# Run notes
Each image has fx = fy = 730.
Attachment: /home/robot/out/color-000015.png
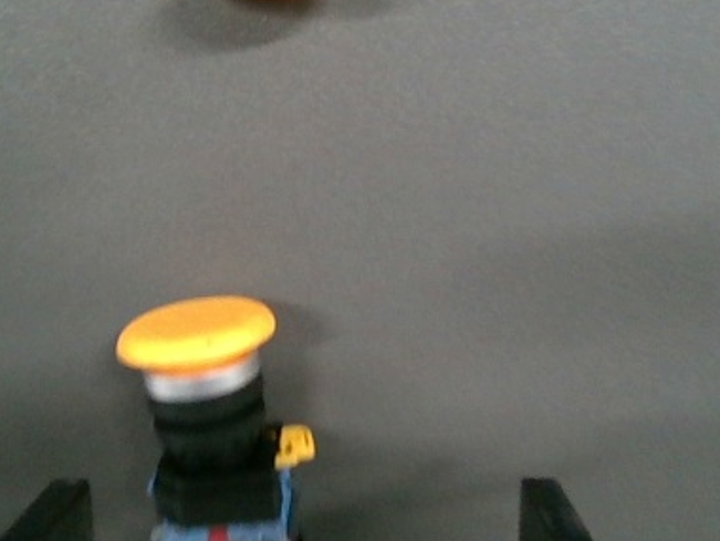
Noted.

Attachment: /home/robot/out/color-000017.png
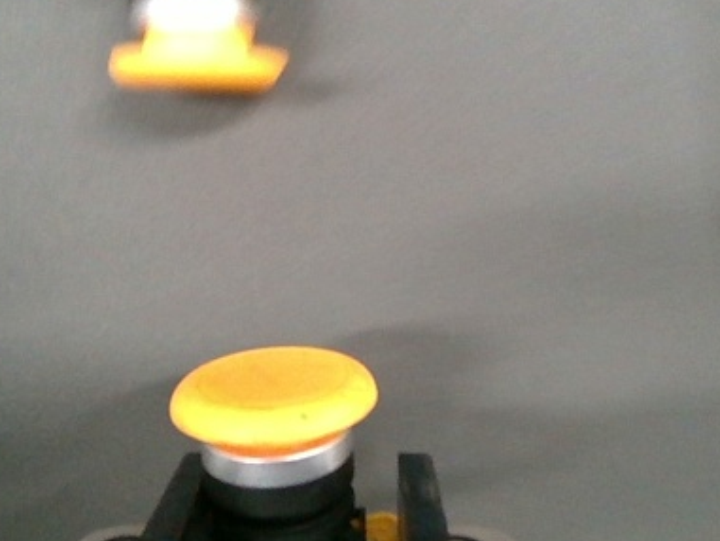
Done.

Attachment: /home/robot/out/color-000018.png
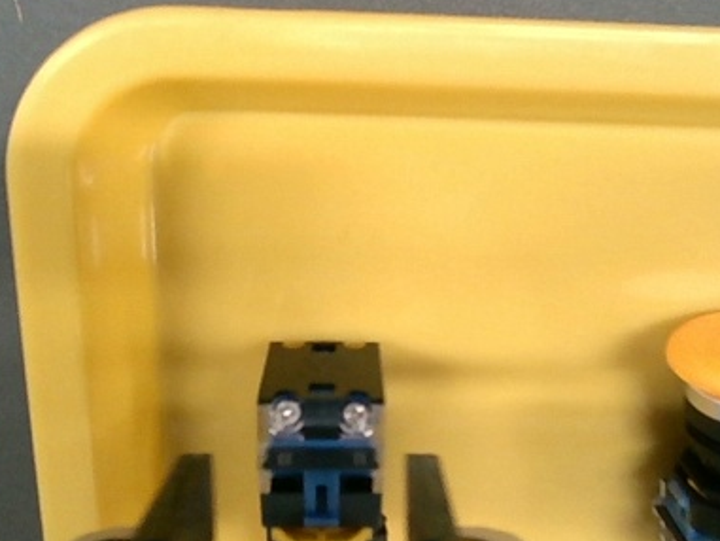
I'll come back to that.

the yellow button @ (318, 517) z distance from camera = 6.9 inches
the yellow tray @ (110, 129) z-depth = 6.4 inches
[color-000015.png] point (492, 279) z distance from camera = 7.9 inches
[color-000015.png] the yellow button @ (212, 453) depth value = 7.1 inches
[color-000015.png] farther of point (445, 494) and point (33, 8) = point (445, 494)
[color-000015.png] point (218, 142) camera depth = 7.6 inches
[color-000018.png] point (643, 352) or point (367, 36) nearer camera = point (367, 36)
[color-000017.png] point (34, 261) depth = 7.5 inches
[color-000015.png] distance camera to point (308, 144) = 7.6 inches
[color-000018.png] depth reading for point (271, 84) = 6.3 inches
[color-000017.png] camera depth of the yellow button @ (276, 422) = 4.9 inches
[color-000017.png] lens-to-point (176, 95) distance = 7.3 inches
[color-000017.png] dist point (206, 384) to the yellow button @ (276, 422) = 0.7 inches
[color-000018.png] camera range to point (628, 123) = 7.2 inches
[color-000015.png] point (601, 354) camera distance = 8.1 inches
